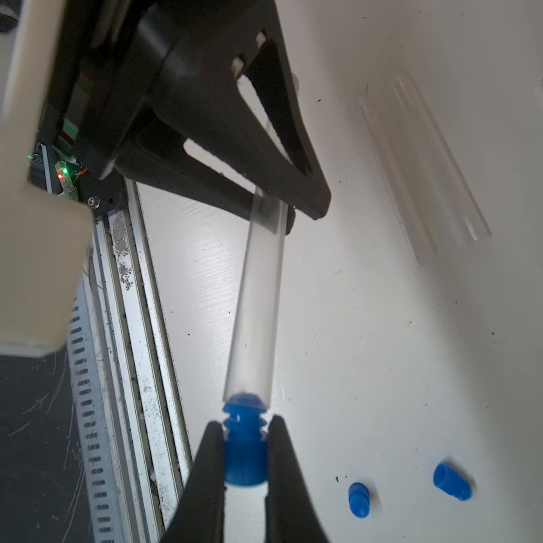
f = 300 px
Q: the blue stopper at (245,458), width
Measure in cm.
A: 1.2
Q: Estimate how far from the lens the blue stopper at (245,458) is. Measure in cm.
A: 8.3
